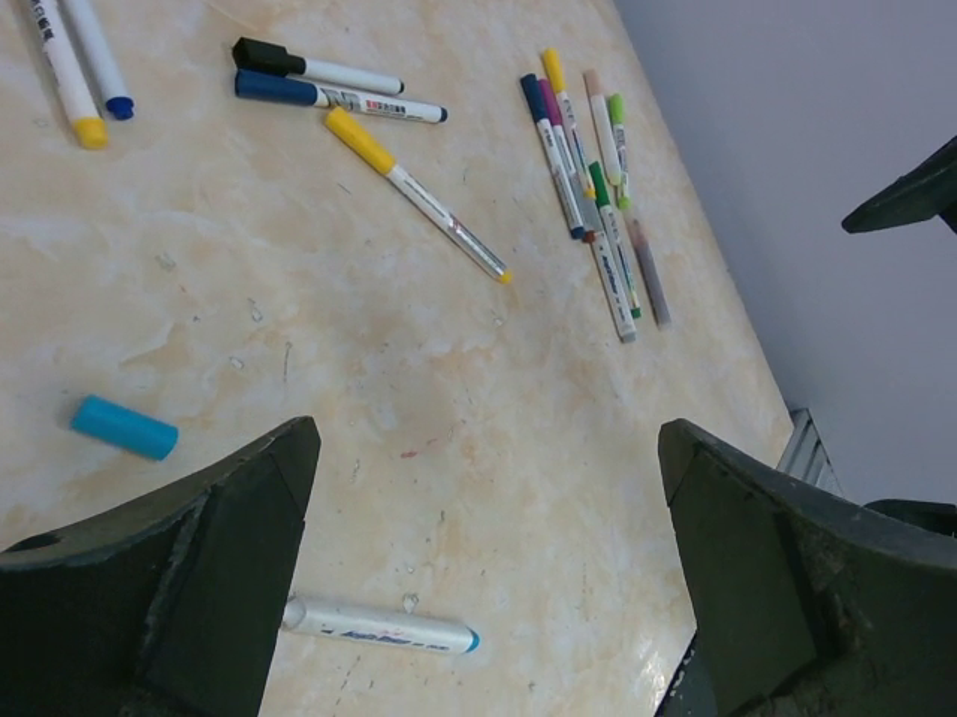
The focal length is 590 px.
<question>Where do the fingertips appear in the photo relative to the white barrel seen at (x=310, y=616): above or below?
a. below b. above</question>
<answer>b.</answer>
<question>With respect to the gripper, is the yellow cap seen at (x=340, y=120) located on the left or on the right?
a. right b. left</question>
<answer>b.</answer>
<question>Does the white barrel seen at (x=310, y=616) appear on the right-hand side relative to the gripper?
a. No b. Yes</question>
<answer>a.</answer>
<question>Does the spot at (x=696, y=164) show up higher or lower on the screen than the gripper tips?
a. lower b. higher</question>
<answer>b.</answer>
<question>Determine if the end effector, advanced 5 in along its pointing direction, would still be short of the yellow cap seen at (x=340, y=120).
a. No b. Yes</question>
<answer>b.</answer>
